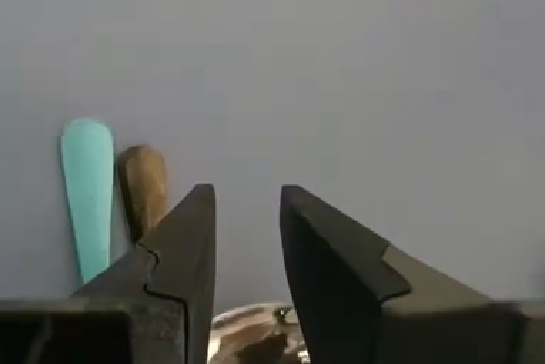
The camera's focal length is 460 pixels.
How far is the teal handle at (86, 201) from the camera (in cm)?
15.3
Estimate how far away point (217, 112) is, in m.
0.181
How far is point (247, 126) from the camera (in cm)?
18.5
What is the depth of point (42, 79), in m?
0.161
